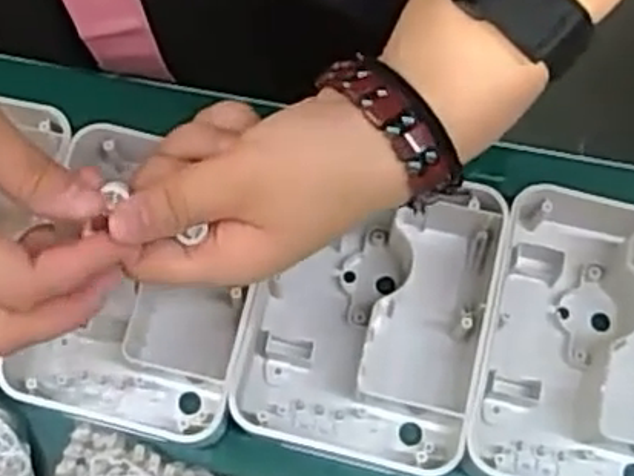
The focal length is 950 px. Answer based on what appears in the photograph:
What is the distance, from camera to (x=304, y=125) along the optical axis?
31.5cm

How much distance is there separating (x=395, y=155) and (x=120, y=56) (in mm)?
182

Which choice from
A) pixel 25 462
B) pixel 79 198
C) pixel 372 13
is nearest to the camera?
pixel 79 198

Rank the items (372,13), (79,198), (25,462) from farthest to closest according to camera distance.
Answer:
1. (25,462)
2. (372,13)
3. (79,198)

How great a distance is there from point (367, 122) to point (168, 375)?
17.1 centimetres

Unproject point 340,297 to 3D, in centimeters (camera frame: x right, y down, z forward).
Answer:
(1.0, 2.7, 43.7)

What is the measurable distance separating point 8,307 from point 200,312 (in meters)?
0.14

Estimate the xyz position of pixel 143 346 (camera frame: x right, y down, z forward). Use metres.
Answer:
(-0.078, 0.049, 0.425)

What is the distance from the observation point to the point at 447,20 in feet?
1.03

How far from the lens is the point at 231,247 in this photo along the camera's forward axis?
1.054 feet

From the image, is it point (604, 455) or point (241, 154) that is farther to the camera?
point (604, 455)

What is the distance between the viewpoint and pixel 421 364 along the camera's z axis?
426mm

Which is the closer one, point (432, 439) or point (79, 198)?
point (79, 198)

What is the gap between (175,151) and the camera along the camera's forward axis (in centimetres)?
33.3

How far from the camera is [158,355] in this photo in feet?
1.40

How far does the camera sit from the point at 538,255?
0.43m

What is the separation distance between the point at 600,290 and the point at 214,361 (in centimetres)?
17.7

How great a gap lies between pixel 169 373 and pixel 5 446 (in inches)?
3.00

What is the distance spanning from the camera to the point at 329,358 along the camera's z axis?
0.43 m

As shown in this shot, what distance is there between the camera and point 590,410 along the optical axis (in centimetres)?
42.0

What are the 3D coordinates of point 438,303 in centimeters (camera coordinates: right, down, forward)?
(5.5, 3.0, 43.7)

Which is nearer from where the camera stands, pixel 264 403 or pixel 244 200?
pixel 244 200
